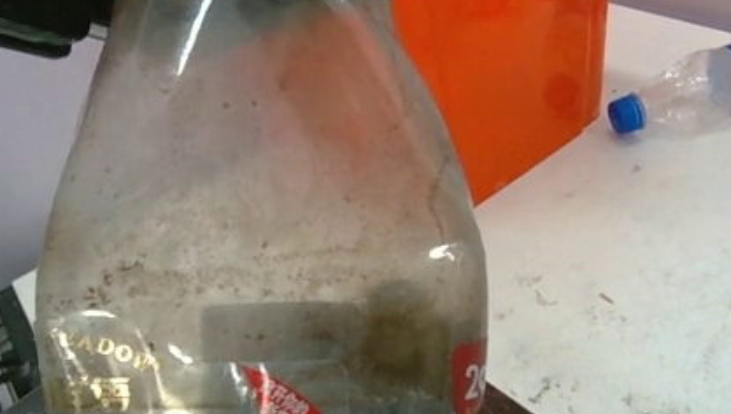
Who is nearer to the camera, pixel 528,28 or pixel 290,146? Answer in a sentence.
The closer one is pixel 290,146.

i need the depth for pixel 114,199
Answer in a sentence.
That's 9 cm.

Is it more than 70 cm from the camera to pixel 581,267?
no

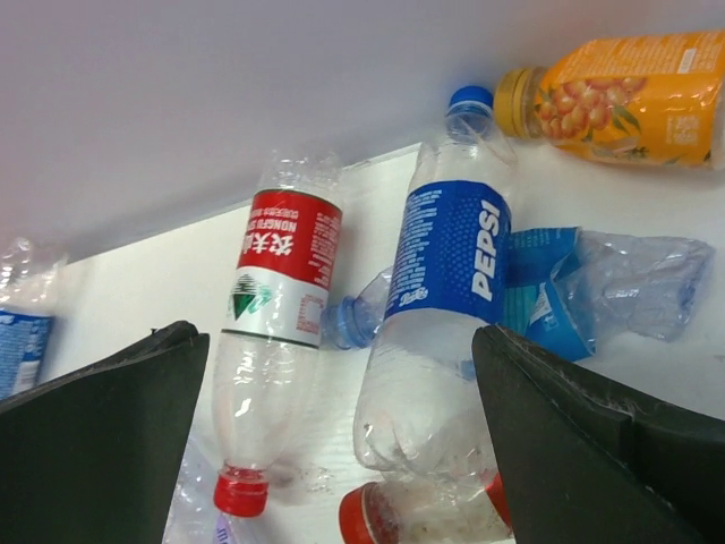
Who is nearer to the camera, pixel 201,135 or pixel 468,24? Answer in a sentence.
The closer one is pixel 468,24.

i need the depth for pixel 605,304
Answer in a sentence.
That's 23 cm.

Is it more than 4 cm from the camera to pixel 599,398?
yes

